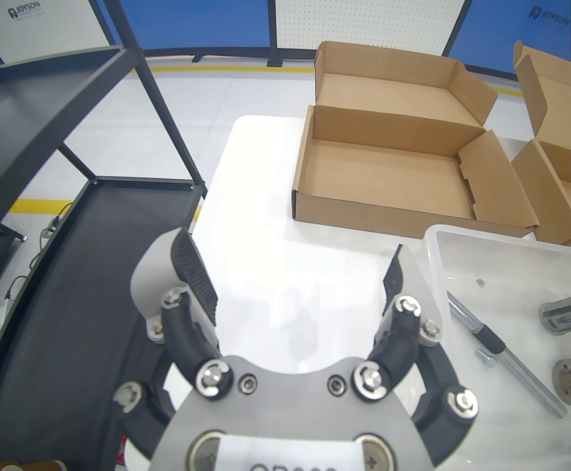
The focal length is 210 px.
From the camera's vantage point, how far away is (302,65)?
199.0 centimetres

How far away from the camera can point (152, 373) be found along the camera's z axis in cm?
7.5

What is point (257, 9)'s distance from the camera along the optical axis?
5.443 ft

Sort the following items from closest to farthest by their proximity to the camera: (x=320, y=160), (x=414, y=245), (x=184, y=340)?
(x=184, y=340) → (x=414, y=245) → (x=320, y=160)

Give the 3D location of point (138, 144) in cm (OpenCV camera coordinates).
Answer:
(-98.5, -65.0, 144.6)

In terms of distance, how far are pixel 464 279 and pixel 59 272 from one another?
32.90 inches

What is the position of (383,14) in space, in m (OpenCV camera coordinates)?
(0.852, -1.821, 1.586)

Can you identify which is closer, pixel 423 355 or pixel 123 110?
pixel 423 355

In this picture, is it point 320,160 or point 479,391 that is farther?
point 320,160

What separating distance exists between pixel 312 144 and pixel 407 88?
0.277m

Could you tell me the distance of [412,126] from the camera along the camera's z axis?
36.8 cm

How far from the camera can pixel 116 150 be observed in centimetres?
141.4

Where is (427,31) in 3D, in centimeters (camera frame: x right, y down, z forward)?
(125.6, -174.4, 163.2)

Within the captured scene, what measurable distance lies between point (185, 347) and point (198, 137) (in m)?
1.672

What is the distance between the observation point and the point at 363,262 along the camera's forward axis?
0.971ft

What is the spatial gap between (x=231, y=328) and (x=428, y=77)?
660 millimetres

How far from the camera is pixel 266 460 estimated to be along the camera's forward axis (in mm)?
47

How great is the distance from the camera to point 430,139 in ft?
1.253

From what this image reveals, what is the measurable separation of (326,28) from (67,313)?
2.482 meters

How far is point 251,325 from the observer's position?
25.5cm

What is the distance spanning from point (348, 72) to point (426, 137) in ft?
0.834

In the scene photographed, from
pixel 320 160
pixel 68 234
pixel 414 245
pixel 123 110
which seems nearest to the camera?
pixel 414 245

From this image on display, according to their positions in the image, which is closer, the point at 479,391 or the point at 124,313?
the point at 479,391
